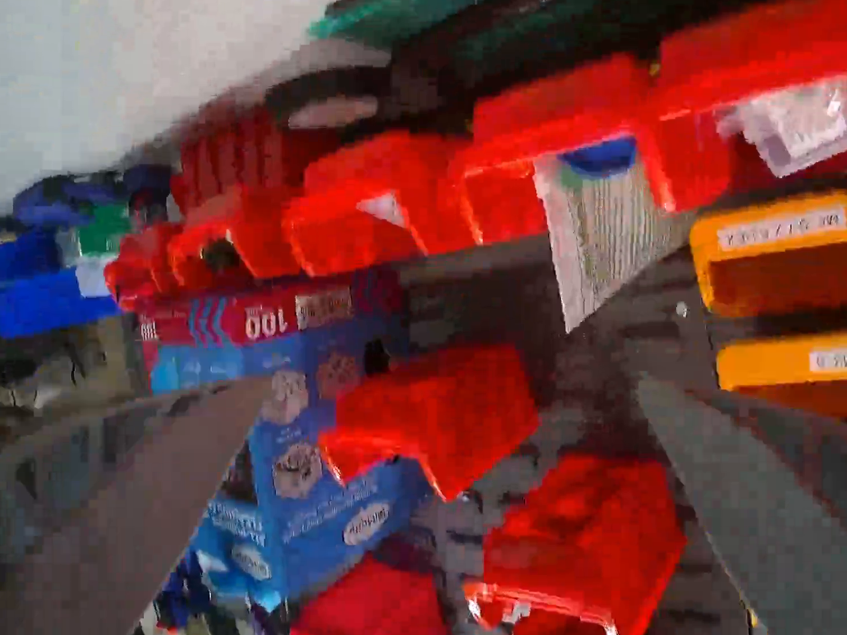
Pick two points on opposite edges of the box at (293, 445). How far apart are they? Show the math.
True size ≈ 24.4 cm
Endpoints: (267, 286), (316, 584)
Size in the image = √((316 - 267)² + (584 - 286)²) = 302 px
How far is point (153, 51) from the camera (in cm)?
31.7
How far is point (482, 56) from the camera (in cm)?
47.9
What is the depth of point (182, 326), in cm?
44.9
